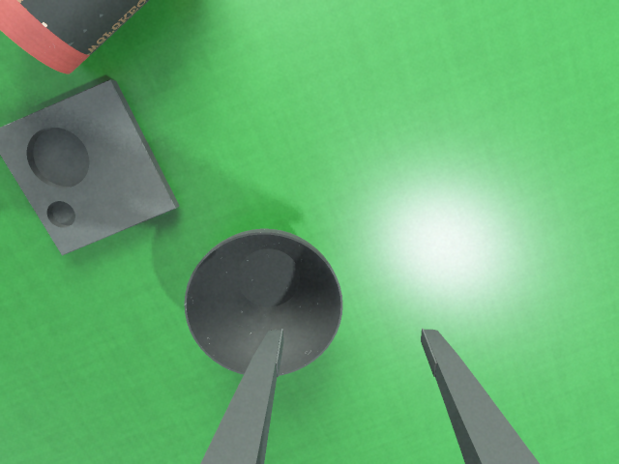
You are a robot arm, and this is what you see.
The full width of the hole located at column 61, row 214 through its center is 17 mm.
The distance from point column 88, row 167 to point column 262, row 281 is 129 mm.
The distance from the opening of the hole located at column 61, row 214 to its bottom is 6 mm.
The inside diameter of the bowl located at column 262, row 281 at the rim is 86 mm.
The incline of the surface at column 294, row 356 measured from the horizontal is 79 deg.
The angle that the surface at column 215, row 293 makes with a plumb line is 33 deg.
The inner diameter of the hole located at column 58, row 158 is 35 mm.
